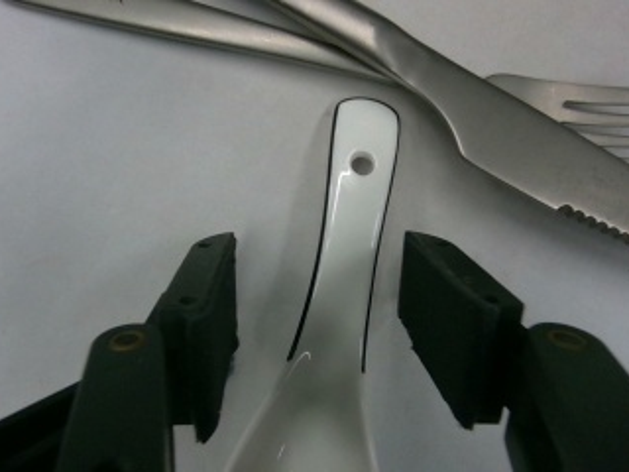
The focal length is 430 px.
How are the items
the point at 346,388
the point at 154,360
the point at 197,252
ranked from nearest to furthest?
the point at 154,360
the point at 197,252
the point at 346,388

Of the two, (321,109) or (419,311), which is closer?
(419,311)

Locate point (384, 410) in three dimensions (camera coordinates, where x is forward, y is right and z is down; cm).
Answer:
(11.8, 1.9, 4.8)

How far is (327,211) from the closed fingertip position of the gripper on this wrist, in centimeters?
1.5

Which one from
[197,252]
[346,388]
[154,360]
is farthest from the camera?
[346,388]

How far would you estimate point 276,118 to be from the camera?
11.6cm

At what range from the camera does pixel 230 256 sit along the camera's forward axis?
89 mm

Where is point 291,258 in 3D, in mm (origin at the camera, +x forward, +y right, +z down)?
(116, -6, 6)

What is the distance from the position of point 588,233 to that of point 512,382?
0.073 meters

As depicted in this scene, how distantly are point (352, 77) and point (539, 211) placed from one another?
6.4 cm

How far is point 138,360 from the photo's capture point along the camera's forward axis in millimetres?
60

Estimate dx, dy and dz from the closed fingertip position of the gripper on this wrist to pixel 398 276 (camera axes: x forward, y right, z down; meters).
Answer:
(0.005, 0.021, 0.003)

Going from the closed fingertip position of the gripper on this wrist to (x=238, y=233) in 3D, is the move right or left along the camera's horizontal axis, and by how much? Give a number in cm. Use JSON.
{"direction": "left", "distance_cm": 2.2}

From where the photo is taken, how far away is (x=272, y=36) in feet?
0.366

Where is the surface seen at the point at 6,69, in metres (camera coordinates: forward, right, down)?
(0.109, -0.083, -0.045)

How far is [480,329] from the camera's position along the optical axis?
0.070 meters

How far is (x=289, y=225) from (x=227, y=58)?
0.049 metres

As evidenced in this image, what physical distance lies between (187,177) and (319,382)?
0.063 meters

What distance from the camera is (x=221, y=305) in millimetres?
78

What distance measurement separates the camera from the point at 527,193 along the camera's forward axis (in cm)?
10.5

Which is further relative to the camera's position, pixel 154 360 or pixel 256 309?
pixel 256 309

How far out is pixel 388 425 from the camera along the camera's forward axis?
118 millimetres

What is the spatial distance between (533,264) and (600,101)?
0.049 metres

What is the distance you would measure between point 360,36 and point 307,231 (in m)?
0.051

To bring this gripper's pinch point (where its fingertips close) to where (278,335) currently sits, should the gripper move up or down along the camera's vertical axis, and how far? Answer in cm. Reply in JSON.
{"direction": "down", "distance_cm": 1.9}

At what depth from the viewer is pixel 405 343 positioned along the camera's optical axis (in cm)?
11.9
